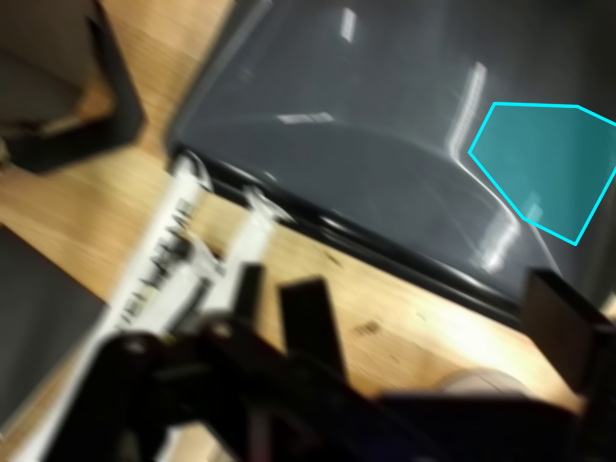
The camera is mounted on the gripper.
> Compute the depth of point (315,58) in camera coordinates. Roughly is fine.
roughly 0.23 m
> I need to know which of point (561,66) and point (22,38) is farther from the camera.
point (561,66)
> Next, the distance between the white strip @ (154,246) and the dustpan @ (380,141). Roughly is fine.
roughly 0.12 m
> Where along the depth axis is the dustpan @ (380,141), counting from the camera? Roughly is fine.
roughly 0.23 m
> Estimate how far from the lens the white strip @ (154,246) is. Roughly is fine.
roughly 0.22 m
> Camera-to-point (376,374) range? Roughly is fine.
roughly 0.24 m
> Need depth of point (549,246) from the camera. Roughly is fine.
roughly 0.25 m
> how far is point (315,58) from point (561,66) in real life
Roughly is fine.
roughly 0.13 m
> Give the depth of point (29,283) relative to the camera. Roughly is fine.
roughly 0.22 m
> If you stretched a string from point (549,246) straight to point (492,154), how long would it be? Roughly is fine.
roughly 0.06 m
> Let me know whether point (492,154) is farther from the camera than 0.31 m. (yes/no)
no
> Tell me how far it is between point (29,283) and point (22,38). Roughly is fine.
roughly 0.13 m
